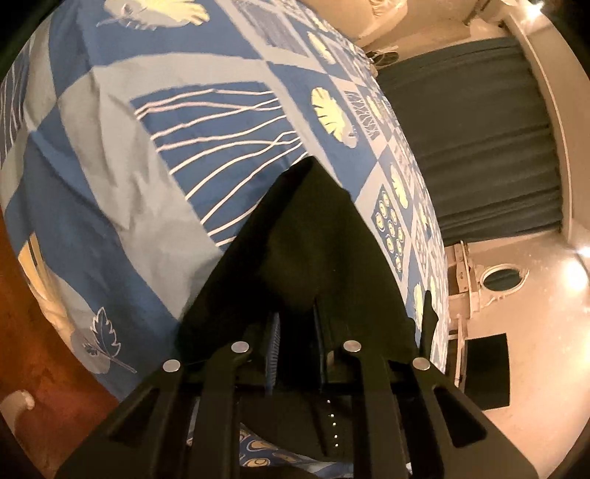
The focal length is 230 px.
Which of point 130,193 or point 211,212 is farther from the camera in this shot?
point 211,212

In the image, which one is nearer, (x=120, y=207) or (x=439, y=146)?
(x=120, y=207)

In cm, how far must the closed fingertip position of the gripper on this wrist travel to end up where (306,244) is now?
4.3

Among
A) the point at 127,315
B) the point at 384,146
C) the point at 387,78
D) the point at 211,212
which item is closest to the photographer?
the point at 127,315

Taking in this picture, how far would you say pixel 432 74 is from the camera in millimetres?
1727

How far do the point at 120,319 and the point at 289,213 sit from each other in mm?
122

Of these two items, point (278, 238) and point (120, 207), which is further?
point (278, 238)

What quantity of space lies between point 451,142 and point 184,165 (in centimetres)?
304.9

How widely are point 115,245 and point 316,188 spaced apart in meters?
0.15

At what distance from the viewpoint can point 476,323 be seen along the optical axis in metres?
1.91

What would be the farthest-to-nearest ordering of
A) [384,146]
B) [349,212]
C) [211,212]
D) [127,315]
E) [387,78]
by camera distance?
[387,78] → [384,146] → [349,212] → [211,212] → [127,315]

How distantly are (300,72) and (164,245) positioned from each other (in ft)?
1.07

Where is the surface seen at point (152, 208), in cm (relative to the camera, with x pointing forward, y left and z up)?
(9.5, 7.2, 1.9)

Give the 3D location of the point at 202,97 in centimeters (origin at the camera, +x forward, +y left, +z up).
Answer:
(12.7, 6.7, 10.7)

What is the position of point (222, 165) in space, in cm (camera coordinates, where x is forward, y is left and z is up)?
(13.4, 4.7, 5.2)

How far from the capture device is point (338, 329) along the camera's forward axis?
0.09 metres

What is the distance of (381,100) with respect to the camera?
3.059 feet

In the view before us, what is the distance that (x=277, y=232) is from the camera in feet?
0.47

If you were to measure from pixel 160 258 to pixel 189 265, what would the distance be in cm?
1.6

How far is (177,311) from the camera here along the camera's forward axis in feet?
0.33

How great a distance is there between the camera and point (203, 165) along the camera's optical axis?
0.399 ft

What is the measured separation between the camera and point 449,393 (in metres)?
0.04

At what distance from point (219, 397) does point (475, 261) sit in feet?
12.15

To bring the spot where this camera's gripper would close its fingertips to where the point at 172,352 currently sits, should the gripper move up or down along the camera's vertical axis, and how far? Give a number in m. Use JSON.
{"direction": "down", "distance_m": 0.019}

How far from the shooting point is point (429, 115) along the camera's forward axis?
2.04 m

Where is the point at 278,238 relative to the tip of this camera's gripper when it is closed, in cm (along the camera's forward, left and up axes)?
(1.1, 1.1, 4.0)

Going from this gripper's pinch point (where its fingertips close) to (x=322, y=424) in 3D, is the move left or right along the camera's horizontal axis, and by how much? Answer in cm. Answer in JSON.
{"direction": "right", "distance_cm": 2.1}
